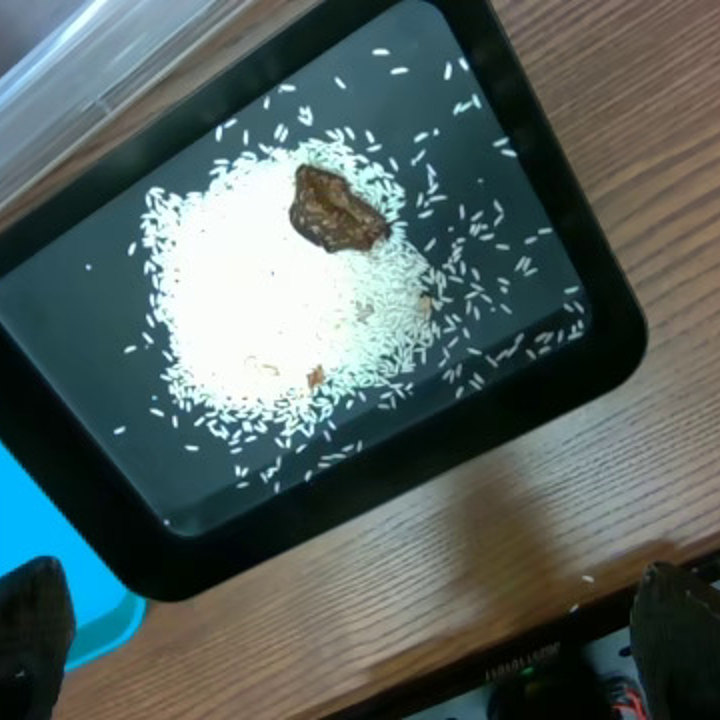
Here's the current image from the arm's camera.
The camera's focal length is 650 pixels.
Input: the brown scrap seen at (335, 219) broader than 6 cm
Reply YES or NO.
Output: NO
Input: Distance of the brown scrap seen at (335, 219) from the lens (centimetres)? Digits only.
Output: 28.4
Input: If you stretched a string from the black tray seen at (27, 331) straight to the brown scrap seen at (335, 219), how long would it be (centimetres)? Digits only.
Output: 16.3
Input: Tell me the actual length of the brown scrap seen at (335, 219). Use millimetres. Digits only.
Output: 42
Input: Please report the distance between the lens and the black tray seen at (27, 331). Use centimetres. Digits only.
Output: 31.8
